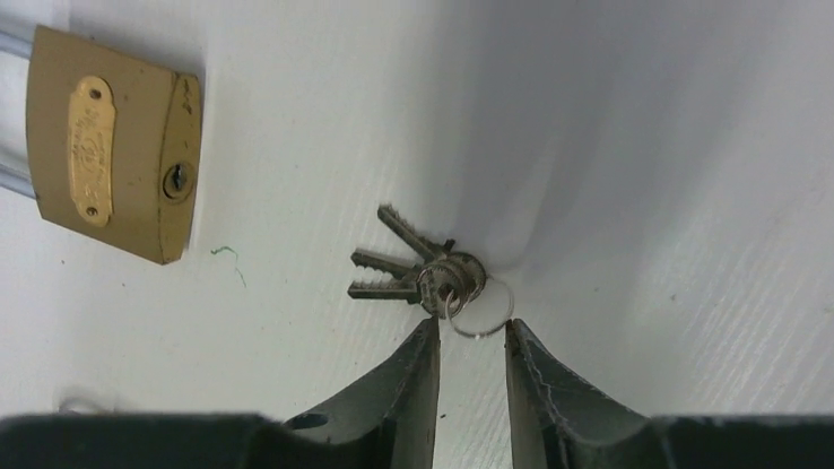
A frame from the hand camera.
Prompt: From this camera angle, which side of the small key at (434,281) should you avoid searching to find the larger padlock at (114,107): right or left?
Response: right

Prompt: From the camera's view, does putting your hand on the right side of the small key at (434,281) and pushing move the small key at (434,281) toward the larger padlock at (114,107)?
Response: yes

